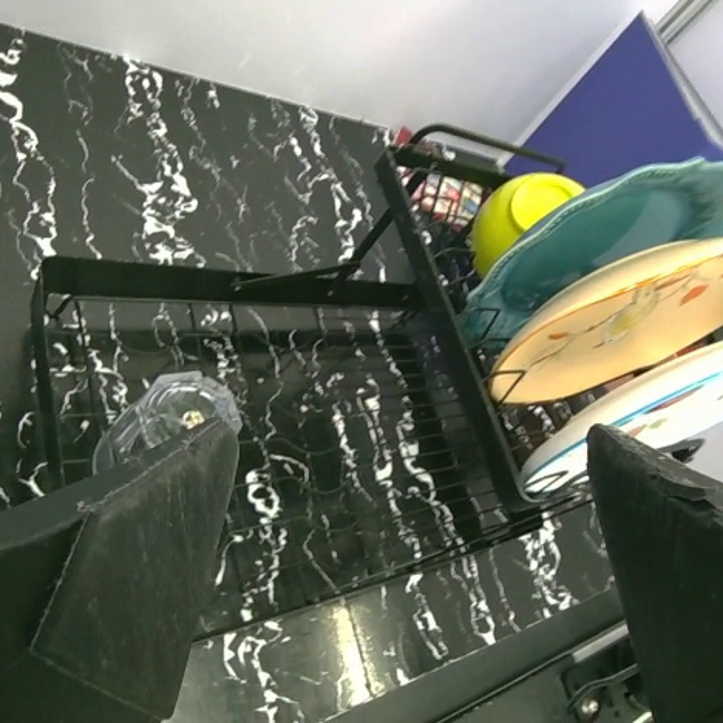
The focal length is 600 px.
The yellow-green bowl at (529,196) sits toward which compass direction, west or east, if this photo was taken with the camera level and looking south?
(1) west
(2) east
Answer:
(1) west
To tow the teal plate at (661,204) further from the centre of the photo, which side of it should the rope be tied to, right or left?
(1) left
(2) right
Answer:
(2) right
